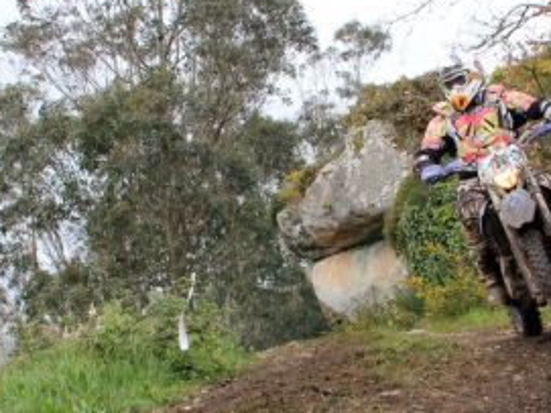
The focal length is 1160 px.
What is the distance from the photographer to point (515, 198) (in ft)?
21.7

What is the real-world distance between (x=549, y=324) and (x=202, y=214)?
18347 mm

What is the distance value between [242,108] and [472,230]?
2293 centimetres

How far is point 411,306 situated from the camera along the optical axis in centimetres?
1673

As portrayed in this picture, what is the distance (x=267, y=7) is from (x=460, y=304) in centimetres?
1620

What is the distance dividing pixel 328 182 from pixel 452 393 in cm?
1429

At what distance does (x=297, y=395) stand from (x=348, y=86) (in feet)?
95.3

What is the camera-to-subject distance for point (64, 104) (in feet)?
94.0

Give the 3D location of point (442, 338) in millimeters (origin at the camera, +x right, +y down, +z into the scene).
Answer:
(1254, 995, 8735)

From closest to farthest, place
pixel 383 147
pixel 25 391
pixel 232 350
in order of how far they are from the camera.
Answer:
pixel 25 391 < pixel 232 350 < pixel 383 147

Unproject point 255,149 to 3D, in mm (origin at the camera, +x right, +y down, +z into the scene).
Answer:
(-519, -1442, 29795)

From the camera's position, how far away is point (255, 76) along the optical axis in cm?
2977

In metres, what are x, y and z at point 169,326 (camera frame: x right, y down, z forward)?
(-0.83, 0.94, 9.07)

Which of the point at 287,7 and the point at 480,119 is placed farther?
the point at 287,7

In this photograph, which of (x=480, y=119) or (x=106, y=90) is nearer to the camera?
(x=480, y=119)

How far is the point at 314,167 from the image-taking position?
2159 centimetres

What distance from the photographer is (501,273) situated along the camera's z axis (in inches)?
284

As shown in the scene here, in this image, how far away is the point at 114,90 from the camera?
85.6ft

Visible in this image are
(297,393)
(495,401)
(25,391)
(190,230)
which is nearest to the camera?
(495,401)

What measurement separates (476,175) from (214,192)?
1988cm

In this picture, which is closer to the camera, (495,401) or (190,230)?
(495,401)

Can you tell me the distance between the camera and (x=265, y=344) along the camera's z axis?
28183 millimetres

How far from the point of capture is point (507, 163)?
22.2 ft
